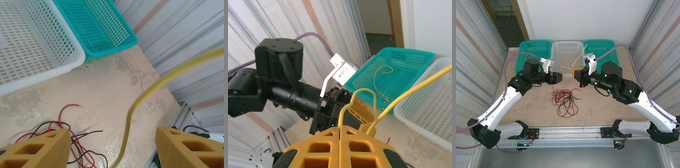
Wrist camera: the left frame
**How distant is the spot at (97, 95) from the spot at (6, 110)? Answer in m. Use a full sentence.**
From the spot at (6, 110) to the spot at (97, 95) it is 0.24 m.

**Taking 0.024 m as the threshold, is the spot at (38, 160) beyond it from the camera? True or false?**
True.

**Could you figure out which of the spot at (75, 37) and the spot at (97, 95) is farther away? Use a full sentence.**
Ranking the spot at (75, 37) and the spot at (97, 95) by depth, the farther comes out as the spot at (97, 95).

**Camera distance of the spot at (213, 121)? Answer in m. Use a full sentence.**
Measured from the camera, the spot at (213, 121) is 0.68 m away.

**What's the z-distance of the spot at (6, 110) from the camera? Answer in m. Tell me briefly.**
The depth of the spot at (6, 110) is 0.30 m.

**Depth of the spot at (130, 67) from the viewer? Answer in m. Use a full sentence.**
The spot at (130, 67) has a depth from the camera of 0.60 m.

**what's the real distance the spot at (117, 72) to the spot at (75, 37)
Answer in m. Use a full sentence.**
The spot at (117, 72) and the spot at (75, 37) are 0.24 m apart.

